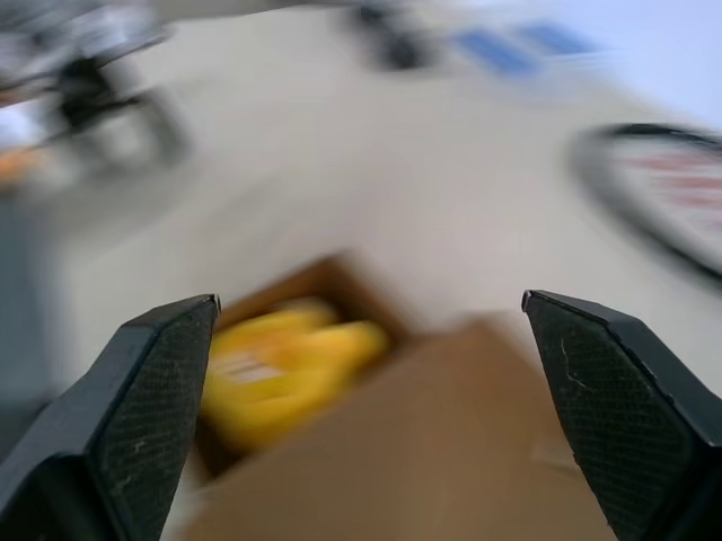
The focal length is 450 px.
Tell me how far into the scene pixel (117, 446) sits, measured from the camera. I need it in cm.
5.8
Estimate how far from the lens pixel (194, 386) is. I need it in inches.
3.5
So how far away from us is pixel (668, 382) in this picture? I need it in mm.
61
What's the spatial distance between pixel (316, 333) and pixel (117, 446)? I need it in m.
0.174
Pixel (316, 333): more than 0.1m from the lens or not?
Yep
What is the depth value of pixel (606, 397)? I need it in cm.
7.2
